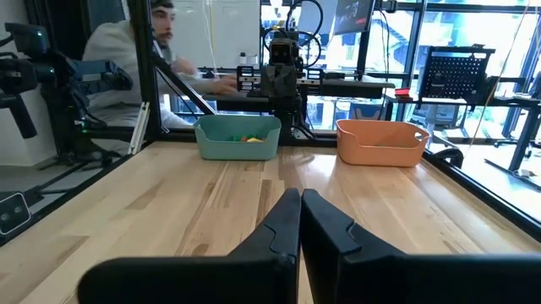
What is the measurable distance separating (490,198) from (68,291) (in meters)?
0.633

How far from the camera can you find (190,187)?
0.508 metres

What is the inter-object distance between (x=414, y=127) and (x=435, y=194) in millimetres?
239

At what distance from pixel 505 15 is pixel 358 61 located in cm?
313.8

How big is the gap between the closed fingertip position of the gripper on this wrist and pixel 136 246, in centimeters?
32.6

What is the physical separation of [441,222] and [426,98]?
6.879 ft

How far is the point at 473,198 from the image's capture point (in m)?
0.506

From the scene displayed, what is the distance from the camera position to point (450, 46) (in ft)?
6.757

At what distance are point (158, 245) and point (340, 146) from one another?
0.456 metres

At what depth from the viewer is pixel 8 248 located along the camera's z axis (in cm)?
34.1

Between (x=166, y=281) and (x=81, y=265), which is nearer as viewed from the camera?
(x=166, y=281)

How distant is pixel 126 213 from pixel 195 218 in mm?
109

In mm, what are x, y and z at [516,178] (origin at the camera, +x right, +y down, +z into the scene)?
(2345, 255, 2659)

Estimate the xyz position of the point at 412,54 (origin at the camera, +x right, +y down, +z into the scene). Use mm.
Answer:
(1734, -1252, 3493)

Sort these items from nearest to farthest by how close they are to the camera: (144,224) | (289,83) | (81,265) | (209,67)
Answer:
(81,265) → (144,224) → (289,83) → (209,67)

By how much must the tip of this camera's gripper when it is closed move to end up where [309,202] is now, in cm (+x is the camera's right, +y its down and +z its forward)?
(0.1, -0.2, -1.8)

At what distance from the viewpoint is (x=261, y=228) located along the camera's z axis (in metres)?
0.073

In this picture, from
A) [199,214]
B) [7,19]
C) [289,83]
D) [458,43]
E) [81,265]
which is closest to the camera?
[81,265]

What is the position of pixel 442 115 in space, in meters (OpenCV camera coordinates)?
(1.952, -0.437, 3.212)

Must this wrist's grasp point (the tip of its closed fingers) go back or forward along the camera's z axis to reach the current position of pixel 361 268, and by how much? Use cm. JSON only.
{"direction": "back", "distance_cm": 6.1}

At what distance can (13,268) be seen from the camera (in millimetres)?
312

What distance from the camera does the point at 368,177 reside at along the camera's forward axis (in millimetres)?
583

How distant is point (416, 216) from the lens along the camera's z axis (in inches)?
17.49

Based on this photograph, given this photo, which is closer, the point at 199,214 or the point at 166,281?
the point at 166,281

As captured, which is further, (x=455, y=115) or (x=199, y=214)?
(x=455, y=115)

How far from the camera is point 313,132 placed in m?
0.826

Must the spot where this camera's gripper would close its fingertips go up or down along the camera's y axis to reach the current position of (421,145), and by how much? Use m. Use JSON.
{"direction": "up", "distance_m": 0.034}
